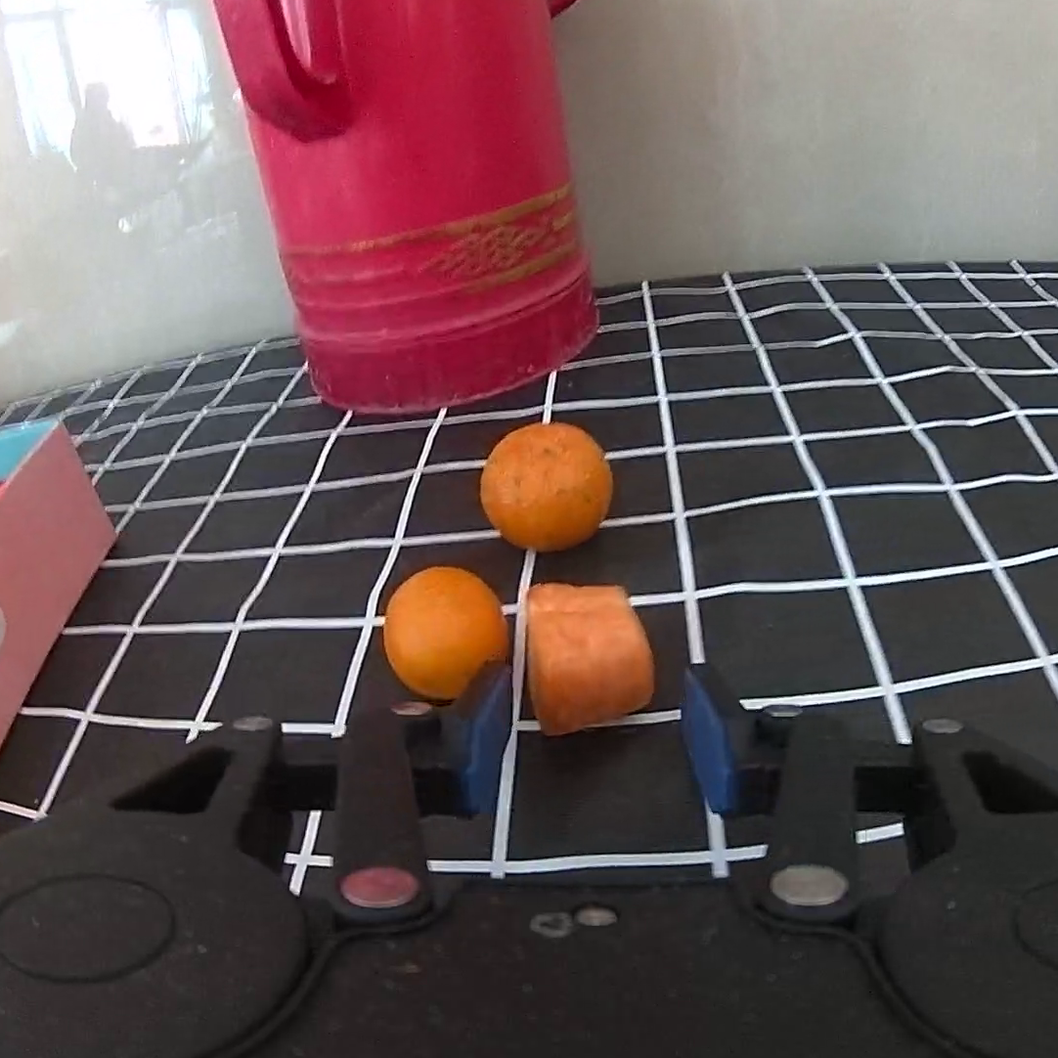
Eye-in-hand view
If the robot grabbed at the view's centre and missed the box at <9, 537>, on which side of the box at <9, 537> did that attempt land, right or left?

Right.

Is the box at <9, 537> less or more of a hazard to an arm working on the right side of the view than to one on the left?

Less.

